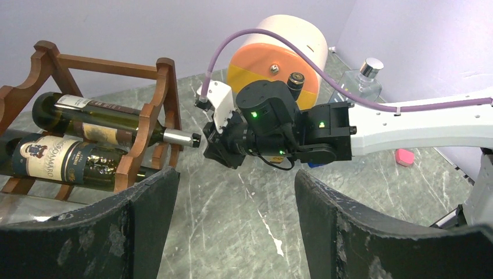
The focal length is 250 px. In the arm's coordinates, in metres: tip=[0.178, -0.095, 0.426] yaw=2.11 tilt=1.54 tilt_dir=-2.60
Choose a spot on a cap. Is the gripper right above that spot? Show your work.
Cap: pixel (372, 66)
Where the gripper would land: below the picture
Gap right in the picture ≈ 0.240 m
Gap up in the picture ≈ 0.294 m
Picture right, in the arm's axes = (cos(yaw), sin(yaw)) = (cos(2.11), sin(2.11)) = (-0.513, 0.858)
Picture up, in the arm's axes = (-sin(yaw), cos(yaw)) = (-0.858, -0.513)
Move = gap right × picture right + gap up × picture up = 0.240 × (-0.513, 0.858) + 0.294 × (-0.858, -0.513) = (-0.375, 0.055) m
Target = tip + move = (0.178, -0.095) + (-0.375, 0.055) = (-0.197, -0.040) m
Distance to move = √((-0.375)² + 0.055²) = 0.379 m
Lined up (within 0.02 m)? 0.379 ≥ 0.02, so no
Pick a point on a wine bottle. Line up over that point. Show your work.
Wine bottle: pixel (55, 159)
Where the gripper would land: below the picture
Gap right in the picture ≈ -0.257 m
Gap up in the picture ≈ 0.129 m
Picture right, in the arm's axes = (cos(yaw), sin(yaw)) = (cos(2.11), sin(2.11)) = (-0.513, 0.858)
Picture up, in the arm's axes = (-sin(yaw), cos(yaw)) = (-0.858, -0.513)
Move = gap right × picture right + gap up × picture up = -0.257 × (-0.513, 0.858) + 0.129 × (-0.858, -0.513) = (0.021, -0.287) m
Target = tip + move = (0.178, -0.095) + (0.021, -0.287) = (0.199, -0.382) m
Distance to move = √(0.021² + (-0.287)²) = 0.288 m
Lined up before moving (within 0.02 m)? 0.288 ≥ 0.02, so no
